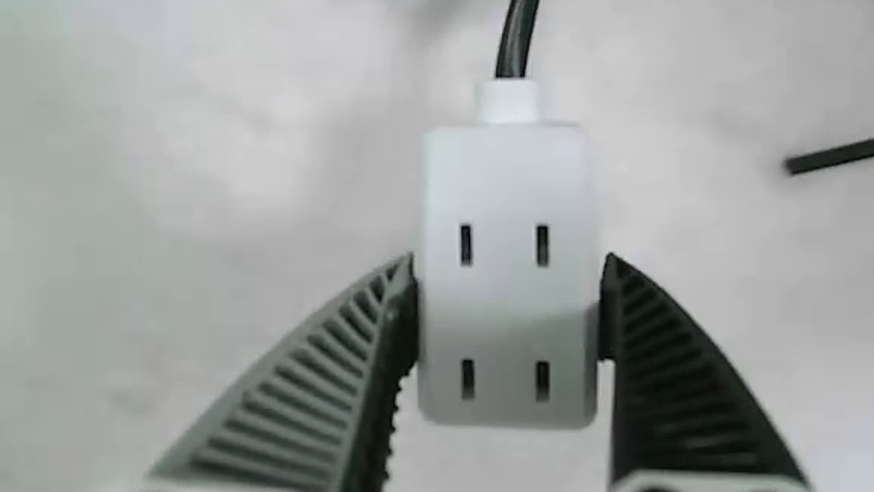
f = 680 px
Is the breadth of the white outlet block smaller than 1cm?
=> Nope.
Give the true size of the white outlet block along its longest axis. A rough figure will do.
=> ~5cm.
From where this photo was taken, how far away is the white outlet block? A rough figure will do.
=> ~11cm.
